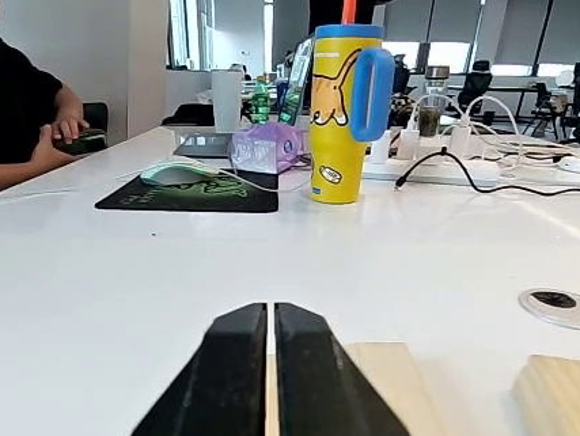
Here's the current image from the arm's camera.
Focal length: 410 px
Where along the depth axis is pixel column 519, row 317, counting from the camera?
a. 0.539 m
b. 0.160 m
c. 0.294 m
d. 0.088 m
c
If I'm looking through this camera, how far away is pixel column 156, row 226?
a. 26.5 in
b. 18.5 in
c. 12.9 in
b
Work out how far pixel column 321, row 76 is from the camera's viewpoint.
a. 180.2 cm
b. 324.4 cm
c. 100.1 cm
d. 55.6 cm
d
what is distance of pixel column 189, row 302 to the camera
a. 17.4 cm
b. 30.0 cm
b
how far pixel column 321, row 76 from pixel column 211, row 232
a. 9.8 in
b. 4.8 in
a
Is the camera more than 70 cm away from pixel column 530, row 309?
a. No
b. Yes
a
